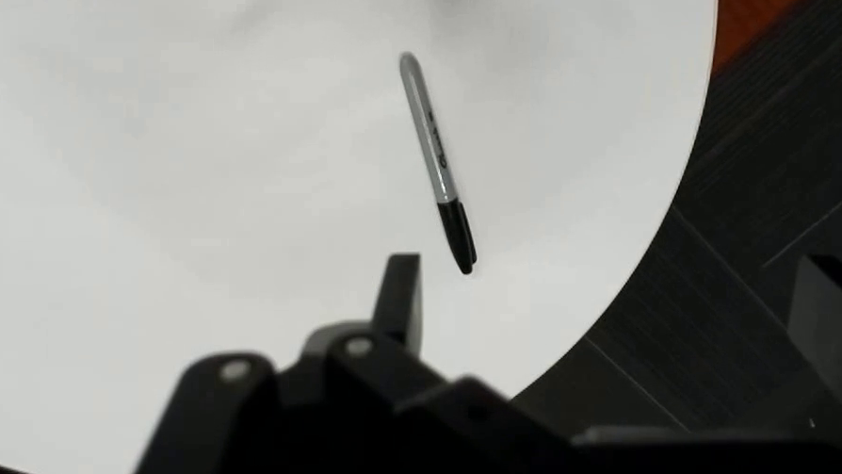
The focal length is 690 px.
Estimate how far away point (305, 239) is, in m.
0.42
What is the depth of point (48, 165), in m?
0.39
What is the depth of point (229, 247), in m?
0.42
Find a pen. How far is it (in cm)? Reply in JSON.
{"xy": [451, 208], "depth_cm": 41.7}
